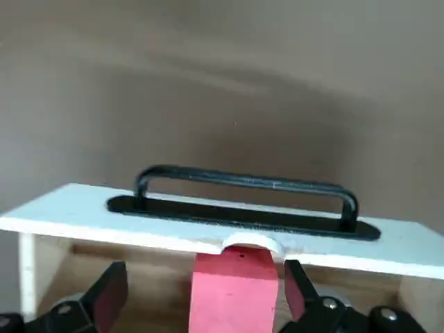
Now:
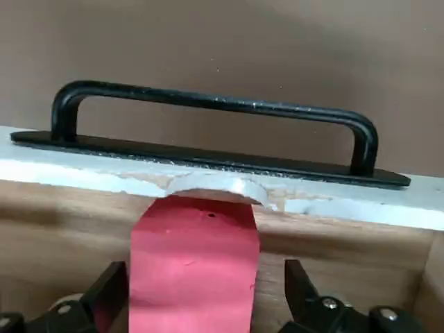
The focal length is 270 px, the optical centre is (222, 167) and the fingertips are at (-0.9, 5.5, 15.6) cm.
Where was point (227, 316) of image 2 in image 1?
[255, 330]
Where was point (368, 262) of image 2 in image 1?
[356, 287]
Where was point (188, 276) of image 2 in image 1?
[229, 303]
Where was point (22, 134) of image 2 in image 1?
[114, 201]
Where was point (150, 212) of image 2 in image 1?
[202, 256]
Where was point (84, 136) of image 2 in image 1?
[154, 200]
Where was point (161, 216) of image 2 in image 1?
[209, 258]
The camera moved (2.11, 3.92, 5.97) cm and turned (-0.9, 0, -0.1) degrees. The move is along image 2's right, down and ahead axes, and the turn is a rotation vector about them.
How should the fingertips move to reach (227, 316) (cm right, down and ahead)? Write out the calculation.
Match in image 1: (255, 330)
Lens distortion: small
Without the rotation = (255, 330) rotated by (0.9, 0, 0.1) degrees = (254, 324)
Disparity in x = 254 - 227 = 27 px
Pixels from centre = 254 - 222 = 32 px
Depth = (focal length × move right - pixels from centre × move ahead) / disparity = (270 × 2.11 - 32 × 5.97) / 27 = (569.7 - 191.04) / 27 = 378.66 / 27 = 14.0 cm
Right of the camera = (x - centre x) × depth / focal length = (227 - 222) × 14.0 / 270 = 0.3 cm
Down from the camera = (y - centre y) × depth / focal length = (316 - 167) × 14.0 / 270 = 7.7 cm
From the fingertips = (right, down, depth) - fingertips = (0.3, 7.7, 14.0) - (-0.9, 5.5, 15.6) = (1.2, 2.2, -1.6) cm
Between the fingers? no
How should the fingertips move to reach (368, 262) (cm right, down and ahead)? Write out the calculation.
Match in image 1: (356, 287)
Lens distortion: small
Without the rotation = (356, 287) rotated by (0.9, 0, 0.1) degrees = (355, 282)
Disparity in y = 282 - 262 = 20 px
Pixels from centre = 282 - 167 = 115 px
Depth = (focal length × move down - pixels from centre × move ahead) / disparity = (270 × 3.92 - 115 × 5.97) / 20 = (1058.4 - 686.55) / 20 = 371.85 / 20 = 18.6 cm
Right of the camera ≈ 10.2 cm
Down from the camera ≈ 6.6 cm
From the fingertips = (right, down, depth) - fingertips = (10.2, 6.6, 18.6) - (-0.9, 5.5, 15.6) = (11.1, 1.1, 3.0) cm
Between the fingers? no
